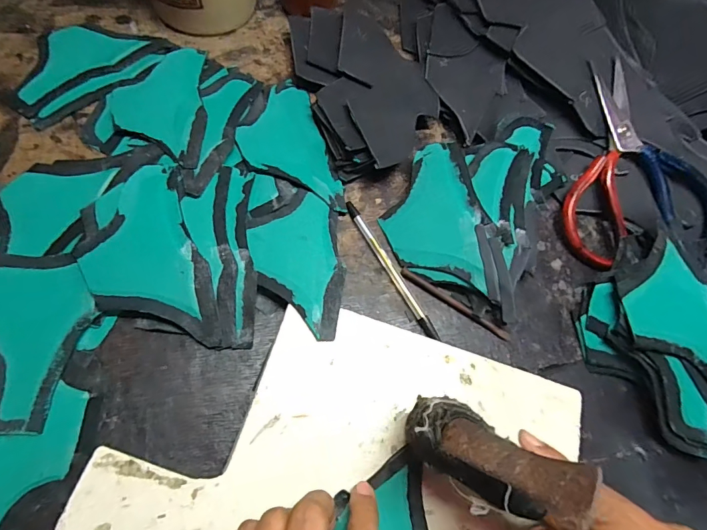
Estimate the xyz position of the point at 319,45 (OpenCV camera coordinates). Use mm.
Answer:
(-35, -216, 399)

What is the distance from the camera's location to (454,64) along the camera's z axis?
413mm

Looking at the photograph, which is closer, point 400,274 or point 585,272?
point 400,274

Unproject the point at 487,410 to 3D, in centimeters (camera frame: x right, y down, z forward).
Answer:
(9.1, 10.0, 28.8)

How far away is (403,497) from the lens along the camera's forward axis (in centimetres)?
25.5

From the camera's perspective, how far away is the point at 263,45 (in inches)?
16.51

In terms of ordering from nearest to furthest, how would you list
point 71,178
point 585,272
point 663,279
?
1. point 71,178
2. point 663,279
3. point 585,272

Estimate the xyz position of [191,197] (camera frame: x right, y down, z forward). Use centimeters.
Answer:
(-12.8, -5.2, 31.0)

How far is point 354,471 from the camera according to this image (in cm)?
25.5

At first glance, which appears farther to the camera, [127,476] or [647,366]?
[647,366]

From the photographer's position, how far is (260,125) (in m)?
0.366

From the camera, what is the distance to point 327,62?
0.393 metres

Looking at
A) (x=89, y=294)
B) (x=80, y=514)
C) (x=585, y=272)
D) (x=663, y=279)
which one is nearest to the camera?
(x=80, y=514)

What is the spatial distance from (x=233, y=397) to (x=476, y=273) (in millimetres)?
207

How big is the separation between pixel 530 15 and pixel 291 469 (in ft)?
1.504

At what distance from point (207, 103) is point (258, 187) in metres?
0.098

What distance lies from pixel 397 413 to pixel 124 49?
1.324 ft

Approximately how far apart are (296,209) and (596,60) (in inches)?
12.43

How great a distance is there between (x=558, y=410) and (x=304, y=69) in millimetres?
361

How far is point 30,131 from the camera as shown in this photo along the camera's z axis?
0.334 metres

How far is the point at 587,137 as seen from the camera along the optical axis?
15.49 inches

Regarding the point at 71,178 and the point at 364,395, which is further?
the point at 71,178

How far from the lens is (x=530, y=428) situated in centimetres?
29.0
